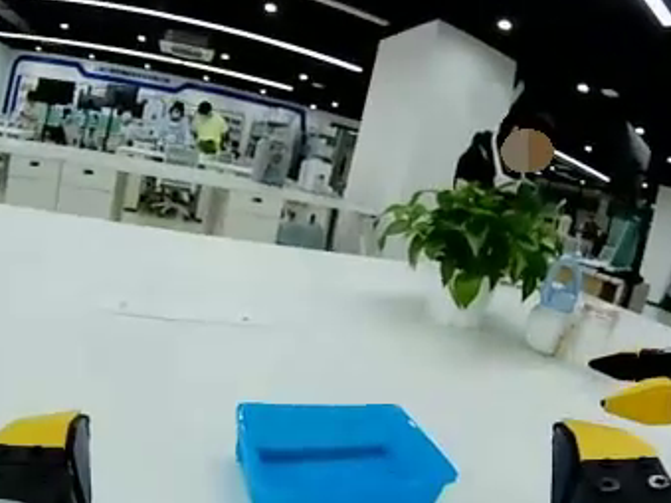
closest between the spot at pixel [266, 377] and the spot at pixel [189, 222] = spot at pixel [266, 377]
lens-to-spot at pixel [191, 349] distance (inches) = 20.6
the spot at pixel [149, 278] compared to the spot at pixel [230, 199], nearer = spot at pixel [149, 278]
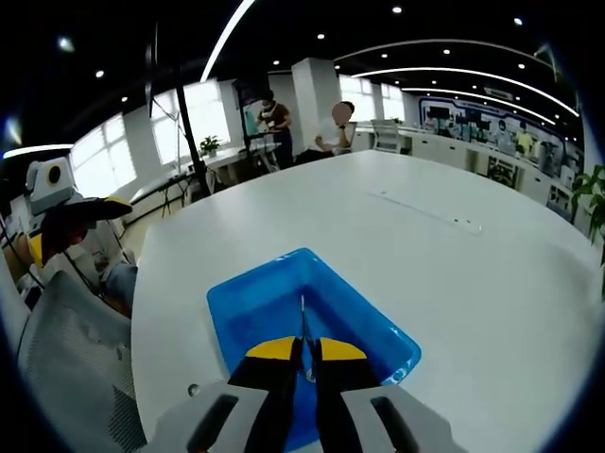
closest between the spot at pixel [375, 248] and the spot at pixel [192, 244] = spot at pixel [375, 248]
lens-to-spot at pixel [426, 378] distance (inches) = 4.8
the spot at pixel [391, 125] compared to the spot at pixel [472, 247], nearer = spot at pixel [472, 247]
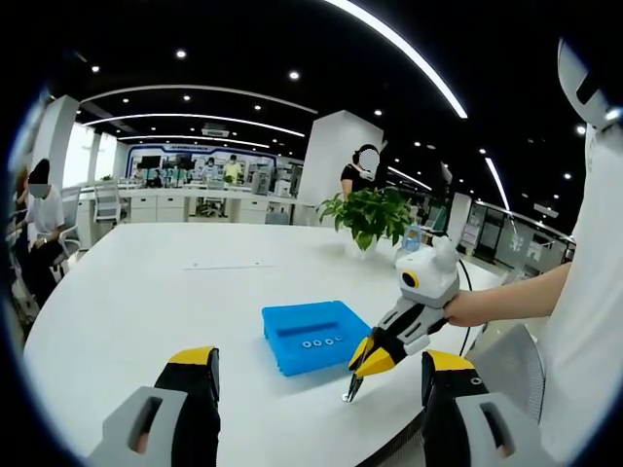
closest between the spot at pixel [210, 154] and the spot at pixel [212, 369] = spot at pixel [212, 369]
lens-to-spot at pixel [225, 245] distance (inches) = 28.6
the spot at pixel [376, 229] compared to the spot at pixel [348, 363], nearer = spot at pixel [348, 363]
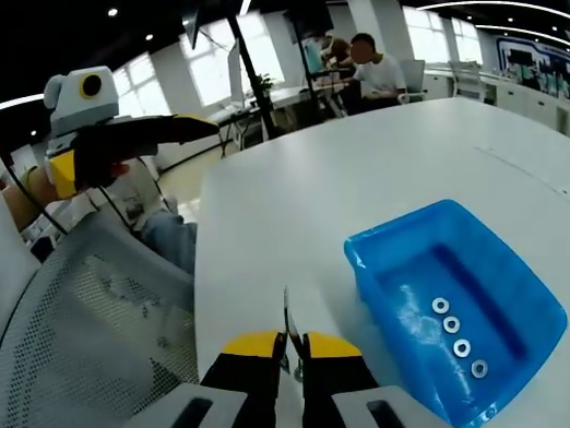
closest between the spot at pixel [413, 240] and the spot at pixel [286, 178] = spot at pixel [413, 240]
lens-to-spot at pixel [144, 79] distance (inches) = 123.7
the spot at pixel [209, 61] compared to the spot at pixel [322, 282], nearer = spot at pixel [322, 282]
